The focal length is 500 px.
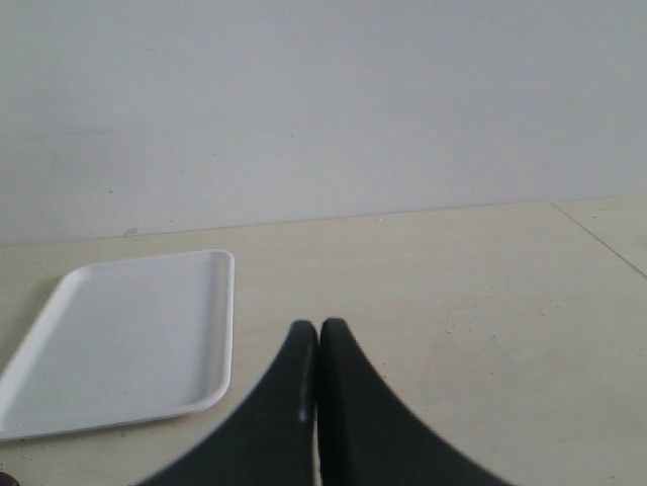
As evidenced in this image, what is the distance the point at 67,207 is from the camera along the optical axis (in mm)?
665

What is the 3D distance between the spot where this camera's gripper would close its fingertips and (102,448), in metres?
0.320

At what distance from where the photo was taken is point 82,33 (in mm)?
568

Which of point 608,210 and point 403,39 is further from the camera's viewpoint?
point 608,210

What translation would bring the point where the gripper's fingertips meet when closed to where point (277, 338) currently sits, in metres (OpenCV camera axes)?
(-0.040, 0.076, 0.343)

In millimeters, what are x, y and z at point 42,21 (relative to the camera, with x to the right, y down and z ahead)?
(-310, -223, 559)

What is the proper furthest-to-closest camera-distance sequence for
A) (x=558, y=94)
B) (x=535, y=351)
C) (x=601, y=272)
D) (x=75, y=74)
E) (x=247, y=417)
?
(x=558, y=94) > (x=75, y=74) > (x=601, y=272) > (x=535, y=351) > (x=247, y=417)

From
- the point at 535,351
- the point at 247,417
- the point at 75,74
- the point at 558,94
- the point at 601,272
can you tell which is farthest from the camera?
the point at 558,94

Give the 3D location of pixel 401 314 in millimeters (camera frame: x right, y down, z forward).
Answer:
(78, 90, 484)

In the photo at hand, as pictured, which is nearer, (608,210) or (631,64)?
(631,64)

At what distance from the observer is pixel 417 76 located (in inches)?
24.17

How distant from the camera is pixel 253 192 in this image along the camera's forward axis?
673 millimetres

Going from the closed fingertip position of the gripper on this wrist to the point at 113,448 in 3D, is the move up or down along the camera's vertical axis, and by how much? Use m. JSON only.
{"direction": "down", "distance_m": 0.131}

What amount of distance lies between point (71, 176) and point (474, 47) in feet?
1.736

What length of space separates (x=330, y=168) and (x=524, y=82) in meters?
0.265

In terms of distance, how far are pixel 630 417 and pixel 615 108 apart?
0.440 m

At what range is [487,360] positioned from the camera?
1.371ft

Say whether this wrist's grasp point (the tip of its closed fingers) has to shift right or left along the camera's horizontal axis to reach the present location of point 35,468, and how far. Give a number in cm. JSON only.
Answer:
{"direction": "left", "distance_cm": 19.9}

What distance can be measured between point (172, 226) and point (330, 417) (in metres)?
0.636

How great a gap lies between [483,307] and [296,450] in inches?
17.83

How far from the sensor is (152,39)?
0.576 meters

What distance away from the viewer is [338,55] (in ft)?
1.956

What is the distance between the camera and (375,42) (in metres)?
0.591

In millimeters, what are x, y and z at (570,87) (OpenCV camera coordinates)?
(314, -169, 633)

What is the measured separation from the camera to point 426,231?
2.101 ft

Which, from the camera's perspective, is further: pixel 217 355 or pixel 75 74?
pixel 75 74

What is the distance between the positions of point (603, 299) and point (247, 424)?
1.648ft
